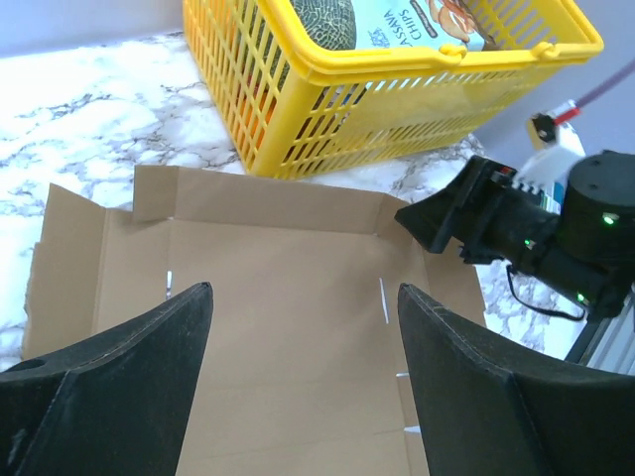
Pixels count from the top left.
To center on the cardboard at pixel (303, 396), the arm must translate left.
To line the gripper up with the yellow basket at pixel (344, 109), it needs to move 30 millimetres right.
The along-axis distance from the fingertips to the cardboard works out to 57 millimetres.
